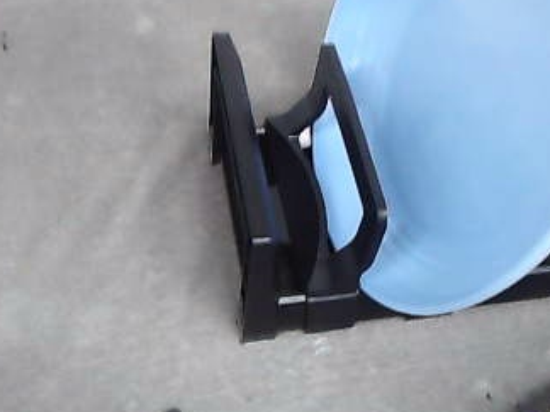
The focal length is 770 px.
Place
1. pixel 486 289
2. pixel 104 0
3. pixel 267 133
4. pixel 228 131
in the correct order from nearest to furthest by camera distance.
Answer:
pixel 486 289 < pixel 228 131 < pixel 267 133 < pixel 104 0

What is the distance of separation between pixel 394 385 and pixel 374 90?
151mm

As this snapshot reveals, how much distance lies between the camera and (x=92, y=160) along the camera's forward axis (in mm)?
417

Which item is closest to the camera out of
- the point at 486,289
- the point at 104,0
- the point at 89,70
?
the point at 486,289

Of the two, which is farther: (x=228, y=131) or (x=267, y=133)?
(x=267, y=133)

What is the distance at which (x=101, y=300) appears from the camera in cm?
36.5

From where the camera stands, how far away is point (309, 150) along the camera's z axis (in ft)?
1.342

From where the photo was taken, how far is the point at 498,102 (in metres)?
0.319

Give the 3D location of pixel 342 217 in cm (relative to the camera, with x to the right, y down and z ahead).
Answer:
(3.3, 0.6, 37.8)

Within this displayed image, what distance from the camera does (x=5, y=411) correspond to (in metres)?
0.329

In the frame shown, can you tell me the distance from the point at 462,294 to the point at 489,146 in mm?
69

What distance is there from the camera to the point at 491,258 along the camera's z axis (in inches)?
11.52

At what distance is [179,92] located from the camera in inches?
17.85

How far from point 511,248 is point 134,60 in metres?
0.270

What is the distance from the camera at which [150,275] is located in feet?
1.232

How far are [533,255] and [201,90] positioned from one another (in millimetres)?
251

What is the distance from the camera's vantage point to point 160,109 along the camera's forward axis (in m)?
0.444

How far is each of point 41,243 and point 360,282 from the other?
155 mm

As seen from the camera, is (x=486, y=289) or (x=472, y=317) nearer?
(x=486, y=289)

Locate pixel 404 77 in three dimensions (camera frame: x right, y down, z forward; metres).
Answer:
(0.065, -0.064, 0.384)

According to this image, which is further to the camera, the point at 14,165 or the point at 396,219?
the point at 14,165

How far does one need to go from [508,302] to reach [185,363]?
163 millimetres

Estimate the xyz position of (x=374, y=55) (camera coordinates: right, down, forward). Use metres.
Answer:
(0.051, -0.078, 0.399)
